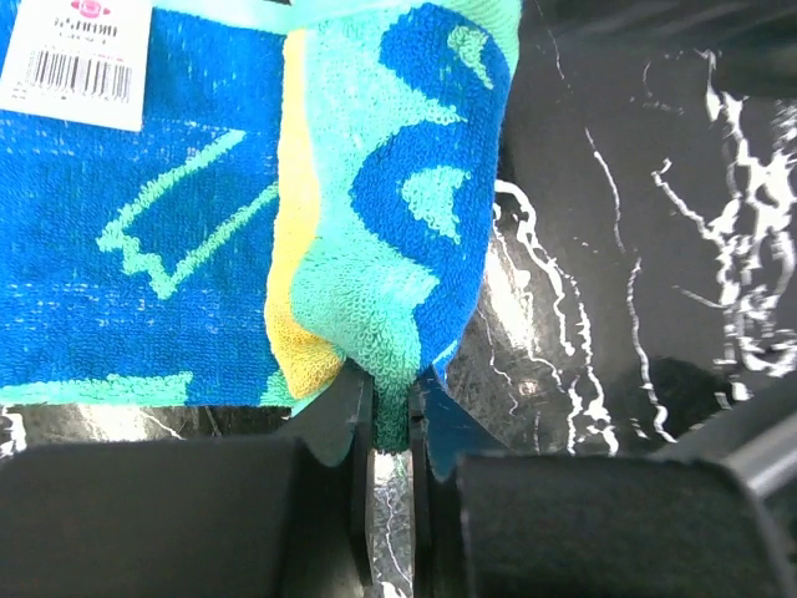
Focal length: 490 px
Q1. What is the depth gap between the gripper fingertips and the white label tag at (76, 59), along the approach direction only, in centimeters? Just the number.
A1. 6.2

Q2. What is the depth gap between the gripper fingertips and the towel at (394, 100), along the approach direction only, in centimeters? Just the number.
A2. 5.4

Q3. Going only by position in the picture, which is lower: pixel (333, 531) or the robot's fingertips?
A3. Pixel (333, 531).

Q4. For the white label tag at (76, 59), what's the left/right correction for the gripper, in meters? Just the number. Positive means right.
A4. -0.092

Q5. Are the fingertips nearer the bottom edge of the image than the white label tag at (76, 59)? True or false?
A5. True.

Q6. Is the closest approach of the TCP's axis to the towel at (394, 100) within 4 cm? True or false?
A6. False.

